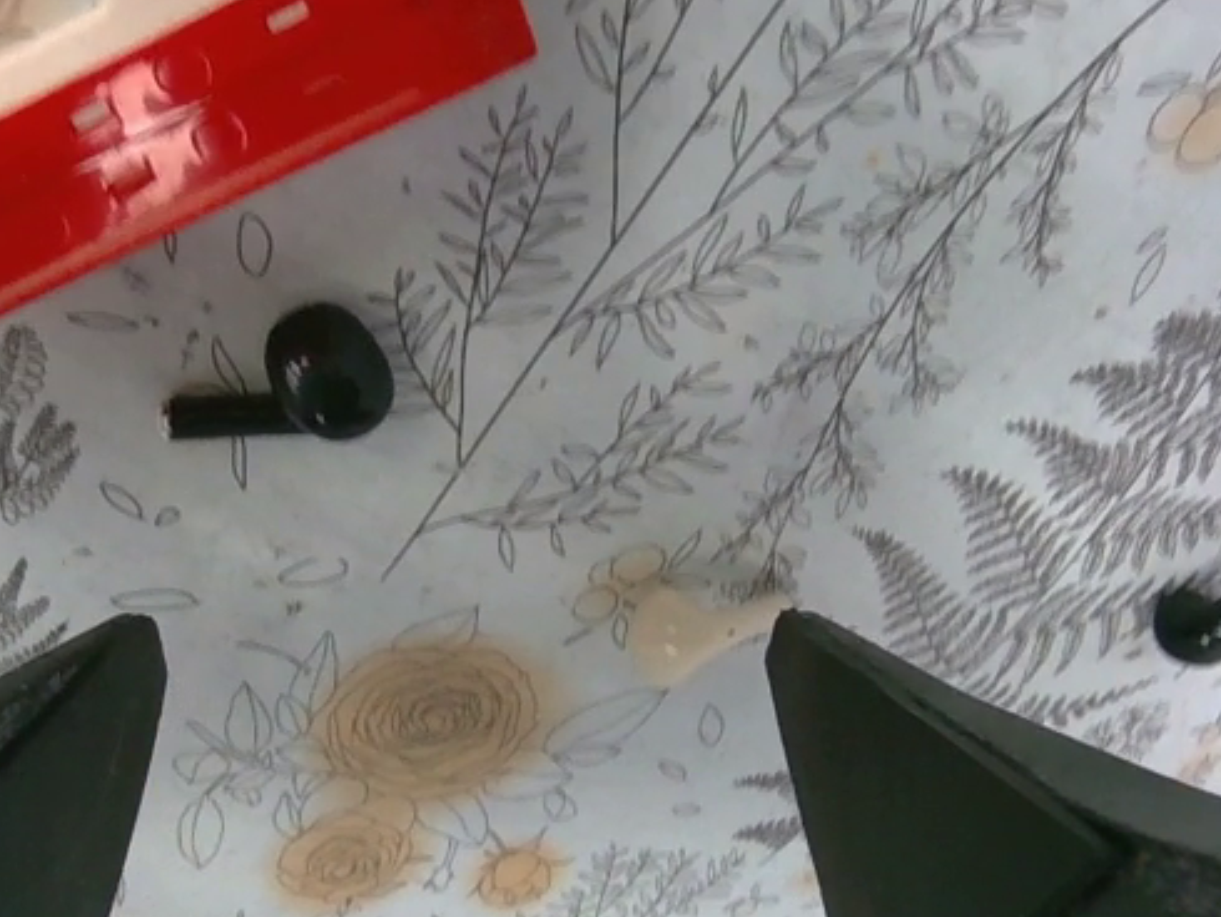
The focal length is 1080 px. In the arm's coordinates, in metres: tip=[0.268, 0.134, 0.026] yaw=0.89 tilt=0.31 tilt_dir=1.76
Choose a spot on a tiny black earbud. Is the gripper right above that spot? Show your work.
Tiny black earbud: pixel (330, 370)
Going straight down, the gripper lands at: (431, 527)
Offset right in the picture ≈ -0.014 m
Offset up in the picture ≈ 0.033 m
Picture right, in the arm's axes = (cos(yaw), sin(yaw)) = (cos(0.89), sin(0.89)) = (0.629, 0.777)
Picture up, in the arm's axes = (-sin(yaw), cos(yaw)) = (-0.777, 0.629)
Move = offset right × picture right + offset up × picture up = -0.014 × (0.629, 0.777) + 0.033 × (-0.777, 0.629) = (-0.034, 0.010) m
Target = tip + move = (0.268, 0.134) + (-0.034, 0.010) = (0.234, 0.144) m
Length of the move = √((-0.034)² + 0.010²) = 0.035 m
Lined up (within 0.02 m)? 0.035 ≥ 0.02, so no
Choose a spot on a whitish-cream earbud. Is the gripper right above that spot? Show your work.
Whitish-cream earbud: pixel (681, 631)
Going straight down, the gripper lands at: (431, 527)
Offset right in the picture ≈ 0.043 m
Offset up in the picture ≈ -0.027 m
Picture right, in the arm's axes = (cos(yaw), sin(yaw)) = (cos(0.89), sin(0.89)) = (0.629, 0.777)
Picture up, in the arm's axes = (-sin(yaw), cos(yaw)) = (-0.777, 0.629)
Move = offset right × picture right + offset up × picture up = 0.043 × (0.629, 0.777) + (-0.027) × (-0.777, 0.629) = (0.048, 0.016) m
Target = tip + move = (0.268, 0.134) + (0.048, 0.016) = (0.316, 0.150) m
Length of the move = √(0.048² + 0.016²) = 0.051 m
Lined up (within 0.02 m)? 0.051 ≥ 0.02, so no
